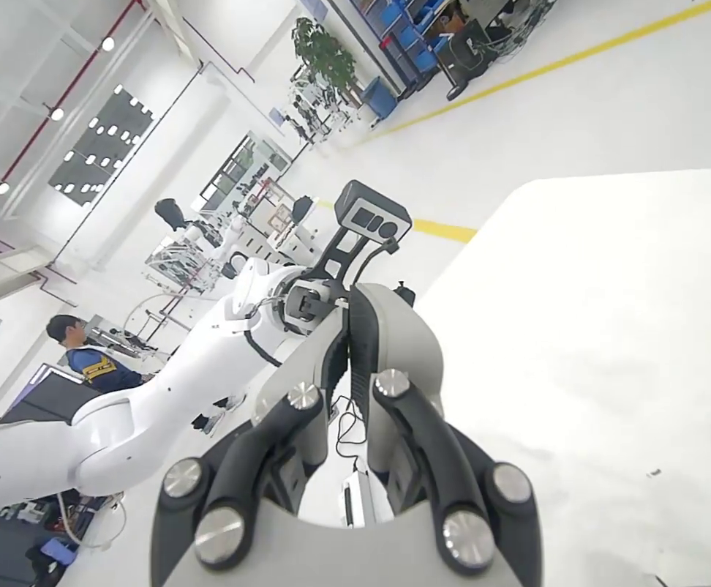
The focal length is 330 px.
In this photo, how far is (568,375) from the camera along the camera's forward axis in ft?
1.356

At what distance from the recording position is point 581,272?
1.619ft

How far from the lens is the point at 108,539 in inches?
117.00

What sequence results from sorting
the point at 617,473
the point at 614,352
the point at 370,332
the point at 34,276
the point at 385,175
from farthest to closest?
the point at 34,276, the point at 385,175, the point at 614,352, the point at 617,473, the point at 370,332

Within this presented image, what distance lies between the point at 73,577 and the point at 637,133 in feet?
18.394

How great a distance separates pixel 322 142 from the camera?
240.36 inches

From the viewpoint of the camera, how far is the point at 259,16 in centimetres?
556.7

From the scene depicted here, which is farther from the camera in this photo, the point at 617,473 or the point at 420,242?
the point at 420,242

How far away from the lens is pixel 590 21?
2.390 meters

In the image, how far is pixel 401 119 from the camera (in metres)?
4.351

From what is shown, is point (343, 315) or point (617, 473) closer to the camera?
point (343, 315)

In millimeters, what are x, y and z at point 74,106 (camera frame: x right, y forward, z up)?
(-4738, 5490, 3124)

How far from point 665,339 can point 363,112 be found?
594.6 cm

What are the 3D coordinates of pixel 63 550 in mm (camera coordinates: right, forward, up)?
(-3124, 3295, -2745)

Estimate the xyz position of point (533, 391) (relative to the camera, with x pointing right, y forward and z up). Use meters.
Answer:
(0.235, 0.432, -0.131)

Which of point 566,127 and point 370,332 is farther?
point 566,127

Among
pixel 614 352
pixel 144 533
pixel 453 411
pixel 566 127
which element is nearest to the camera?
pixel 614 352

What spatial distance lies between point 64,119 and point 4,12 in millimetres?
1719

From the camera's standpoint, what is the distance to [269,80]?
5.874 m

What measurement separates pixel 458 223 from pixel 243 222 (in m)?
1.889

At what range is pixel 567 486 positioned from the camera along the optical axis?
34.5 cm

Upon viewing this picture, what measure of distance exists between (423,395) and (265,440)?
0.039 meters

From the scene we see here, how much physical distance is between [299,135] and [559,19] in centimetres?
426.7
